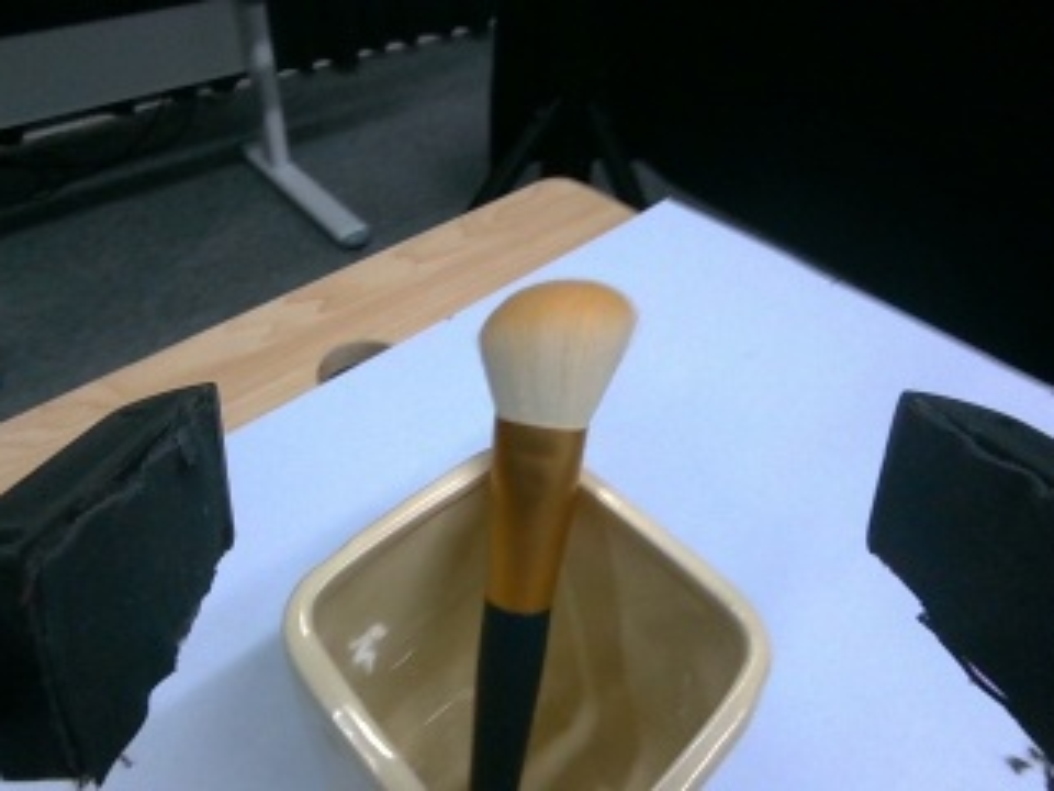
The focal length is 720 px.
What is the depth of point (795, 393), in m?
0.364
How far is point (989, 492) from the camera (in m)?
0.075
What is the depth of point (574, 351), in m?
0.153
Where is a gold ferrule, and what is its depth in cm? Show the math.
Position in the image: (535, 472)
Opposite edges: (518, 612), (540, 429)
Apparent size = sqrt((540 - 518)^2 + (612 - 429)^2) = 184 px
Actual size ≈ 4.4 cm
Distance = focal length * actual size / apparent size = 720 * 4.4 / 184 = 17.2 cm
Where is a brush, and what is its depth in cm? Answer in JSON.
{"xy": [554, 337], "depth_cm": 15.3}
